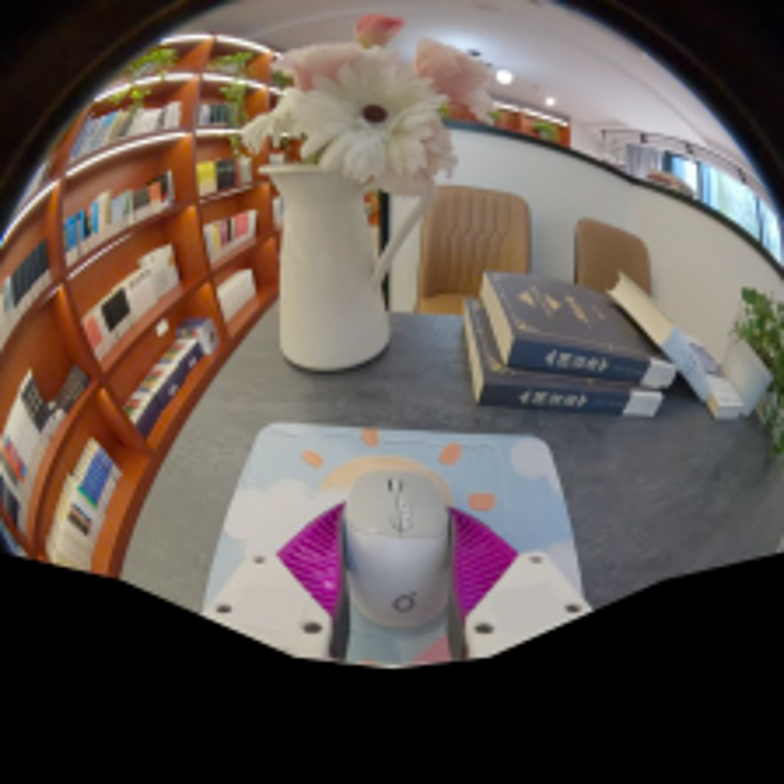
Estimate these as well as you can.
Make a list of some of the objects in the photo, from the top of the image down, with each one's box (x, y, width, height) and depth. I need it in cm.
- white pitcher vase: [259, 164, 175, 207], 28.5 cm
- brown leather chair: [416, 186, 116, 129], 98.2 cm
- brown leather chair: [574, 220, 77, 74], 73.2 cm
- dark blue hardcover book: [480, 273, 196, 115], 26.9 cm
- dark blue hardcover book: [462, 298, 200, 118], 26.3 cm
- light blue mouse pad: [206, 424, 375, 241], 22.4 cm

